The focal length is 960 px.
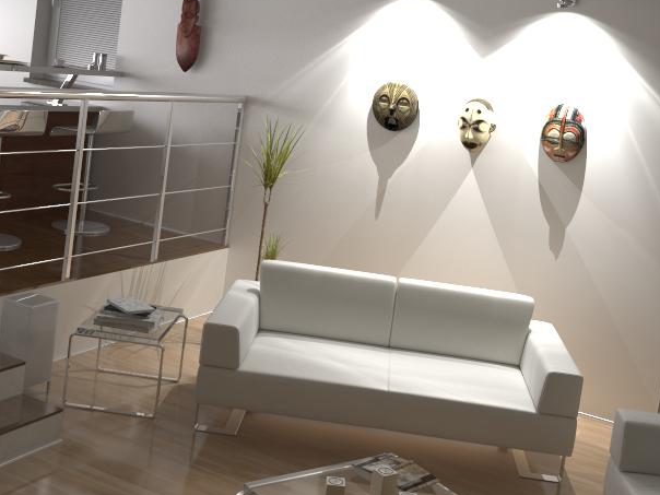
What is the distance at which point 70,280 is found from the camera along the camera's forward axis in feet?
17.7

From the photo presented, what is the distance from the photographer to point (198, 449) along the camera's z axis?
456cm

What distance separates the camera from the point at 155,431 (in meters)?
4.70

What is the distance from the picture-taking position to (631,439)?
3922mm

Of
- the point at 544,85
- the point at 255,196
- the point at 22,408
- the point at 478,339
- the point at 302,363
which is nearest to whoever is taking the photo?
the point at 22,408

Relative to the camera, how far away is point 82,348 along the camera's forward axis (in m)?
5.62

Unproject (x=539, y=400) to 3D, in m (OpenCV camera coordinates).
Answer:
(0.96, 0.70, 4.47)

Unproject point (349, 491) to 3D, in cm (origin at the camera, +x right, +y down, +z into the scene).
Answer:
(8, 92, 377)

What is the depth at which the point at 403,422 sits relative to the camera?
14.9 ft

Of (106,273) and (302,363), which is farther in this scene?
(106,273)

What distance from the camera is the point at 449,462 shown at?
476 centimetres

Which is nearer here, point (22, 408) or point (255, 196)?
point (22, 408)

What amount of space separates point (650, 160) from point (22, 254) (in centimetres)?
368

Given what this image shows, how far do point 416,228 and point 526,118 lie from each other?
987 millimetres

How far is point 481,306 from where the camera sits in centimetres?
507

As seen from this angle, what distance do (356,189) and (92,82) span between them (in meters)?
2.46

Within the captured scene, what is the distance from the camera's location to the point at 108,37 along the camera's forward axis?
720cm

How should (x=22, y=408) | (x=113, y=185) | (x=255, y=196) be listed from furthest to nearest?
(x=113, y=185), (x=255, y=196), (x=22, y=408)

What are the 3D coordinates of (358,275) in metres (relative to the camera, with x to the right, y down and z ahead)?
(0.16, 0.15, 5.12)

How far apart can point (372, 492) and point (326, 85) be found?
327 centimetres

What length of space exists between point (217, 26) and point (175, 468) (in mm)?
3314

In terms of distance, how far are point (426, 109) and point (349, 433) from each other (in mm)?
2063

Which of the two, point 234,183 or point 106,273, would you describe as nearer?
point 106,273
